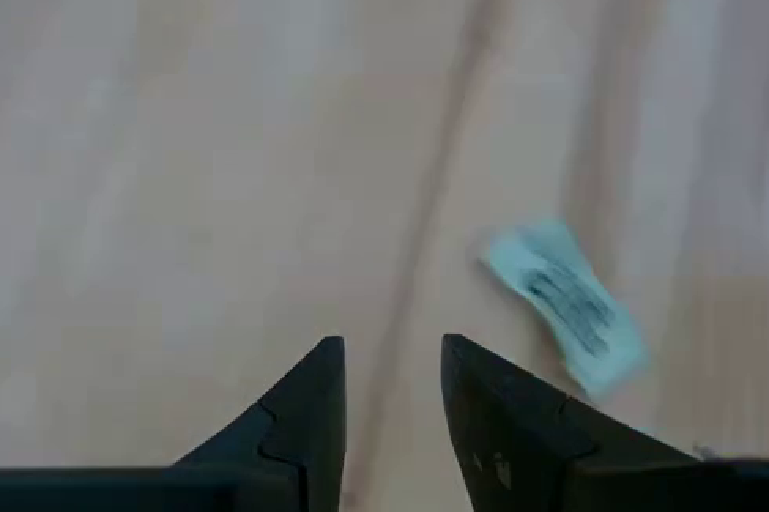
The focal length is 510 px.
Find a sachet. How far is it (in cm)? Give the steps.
Location: (566, 306)
Edge pixels: (513, 229), (627, 377)
Apparent span = sqrt((627 - 513)**2 + (377 - 229)**2) = 187 px
True span ~ 6.2 cm
Depth = focal length * true span / apparent span = 510 * 6.2 / 187 = 16.9 cm
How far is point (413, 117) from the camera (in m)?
0.176
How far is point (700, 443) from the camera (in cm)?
16.6
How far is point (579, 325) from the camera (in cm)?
16.8
